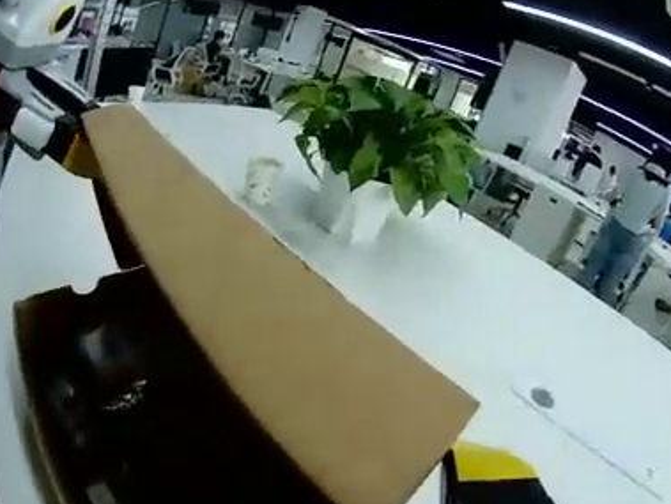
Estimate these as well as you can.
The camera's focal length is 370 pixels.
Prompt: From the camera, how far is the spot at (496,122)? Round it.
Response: 16 ft

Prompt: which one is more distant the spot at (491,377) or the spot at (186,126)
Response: The spot at (186,126)

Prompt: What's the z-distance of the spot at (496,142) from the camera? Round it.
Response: 16 ft

